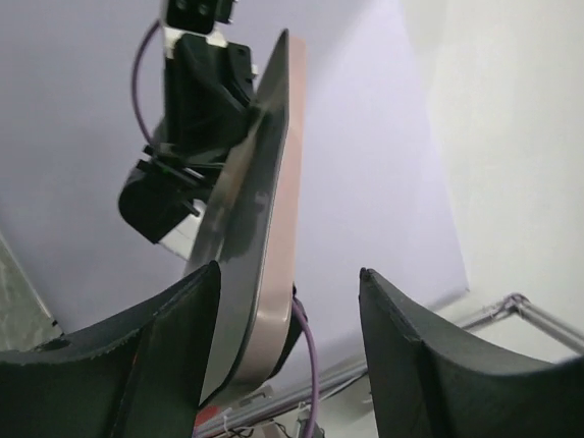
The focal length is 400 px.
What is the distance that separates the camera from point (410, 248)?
3.164ft

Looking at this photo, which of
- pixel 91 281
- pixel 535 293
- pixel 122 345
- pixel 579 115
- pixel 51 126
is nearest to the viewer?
pixel 122 345

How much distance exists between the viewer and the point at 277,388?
0.94 metres

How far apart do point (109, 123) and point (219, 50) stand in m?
0.52

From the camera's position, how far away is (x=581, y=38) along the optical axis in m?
0.93

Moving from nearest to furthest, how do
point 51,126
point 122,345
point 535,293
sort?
1. point 122,345
2. point 51,126
3. point 535,293

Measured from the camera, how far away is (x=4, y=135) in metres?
0.75

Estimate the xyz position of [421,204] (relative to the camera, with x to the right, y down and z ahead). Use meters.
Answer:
(0.310, -0.035, 0.945)

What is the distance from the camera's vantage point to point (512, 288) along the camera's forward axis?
42.65 inches

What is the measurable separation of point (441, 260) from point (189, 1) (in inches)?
34.03

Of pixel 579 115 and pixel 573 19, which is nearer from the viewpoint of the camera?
pixel 573 19

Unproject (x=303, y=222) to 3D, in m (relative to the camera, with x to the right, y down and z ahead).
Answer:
(0.025, 0.008, 0.886)

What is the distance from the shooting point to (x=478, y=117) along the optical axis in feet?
3.12

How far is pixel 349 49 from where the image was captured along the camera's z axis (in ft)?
2.68

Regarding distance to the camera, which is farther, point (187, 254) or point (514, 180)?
point (514, 180)

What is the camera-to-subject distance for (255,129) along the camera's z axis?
0.805 ft

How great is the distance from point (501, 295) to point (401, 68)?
0.68 m

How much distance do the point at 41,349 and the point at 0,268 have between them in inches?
30.19

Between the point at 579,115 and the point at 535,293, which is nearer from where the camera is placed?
the point at 579,115

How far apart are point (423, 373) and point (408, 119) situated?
884 mm

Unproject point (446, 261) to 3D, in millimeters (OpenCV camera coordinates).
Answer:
(396, 108, 1005)

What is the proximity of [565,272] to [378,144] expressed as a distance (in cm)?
70.5

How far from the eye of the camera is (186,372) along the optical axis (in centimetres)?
11.2
